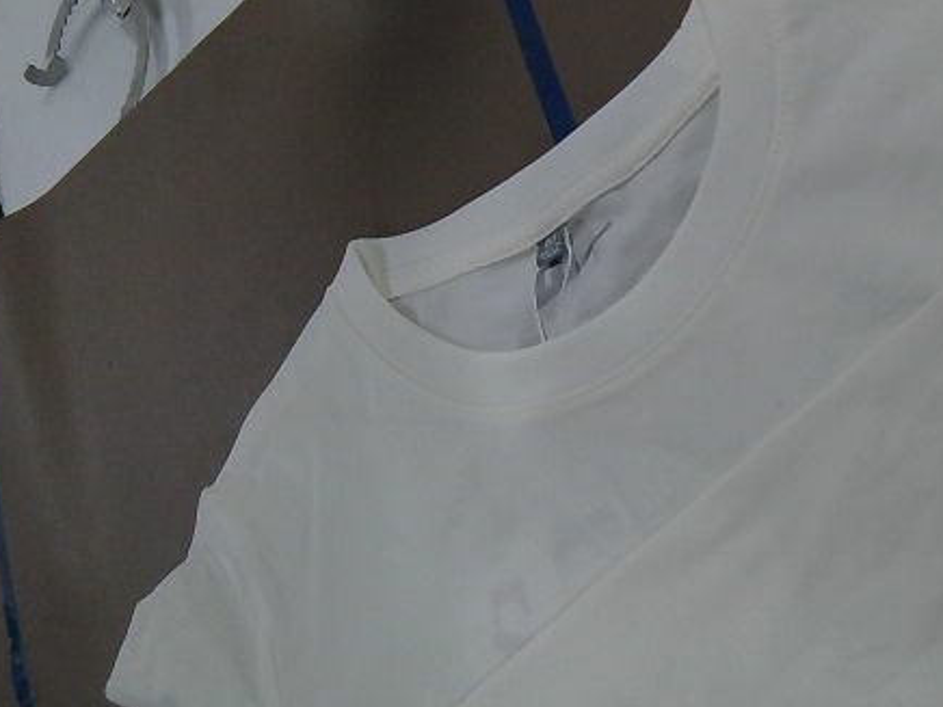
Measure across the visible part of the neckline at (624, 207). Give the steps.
Physical size: about 17.5 cm
Edge pixels: (402, 373), (780, 91)
Size in the image = sqrt((780 - 402)^2 + (373 - 91)^2) = 472 px
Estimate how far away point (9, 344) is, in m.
0.55
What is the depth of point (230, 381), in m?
0.45
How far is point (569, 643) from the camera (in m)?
0.34
